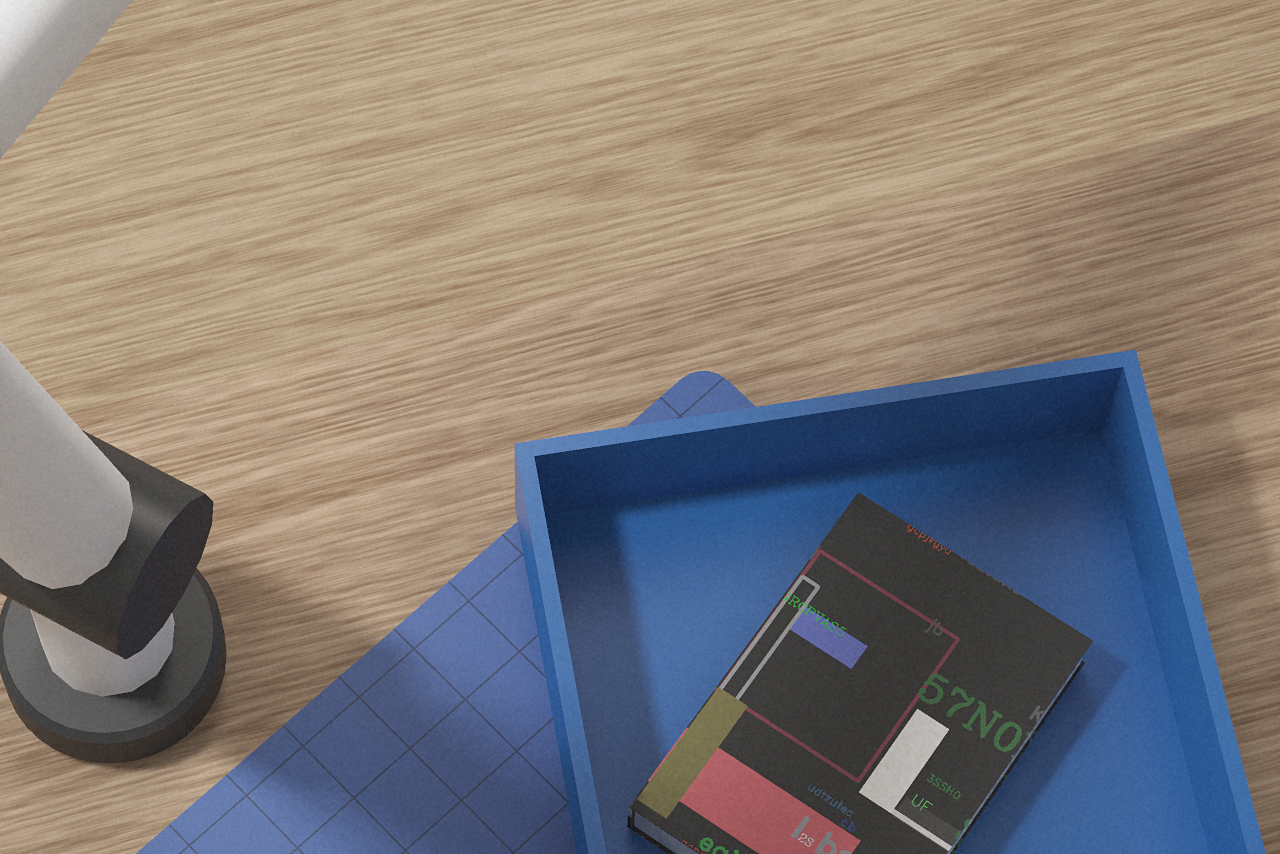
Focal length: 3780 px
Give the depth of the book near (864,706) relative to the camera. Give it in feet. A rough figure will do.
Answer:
6 ft.
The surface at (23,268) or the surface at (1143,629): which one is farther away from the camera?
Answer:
The surface at (23,268) is the farther one.
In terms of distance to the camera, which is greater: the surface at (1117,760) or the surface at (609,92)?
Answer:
The surface at (609,92).
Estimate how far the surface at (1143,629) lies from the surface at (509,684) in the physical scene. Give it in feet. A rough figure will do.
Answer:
It comes to 1 ft.
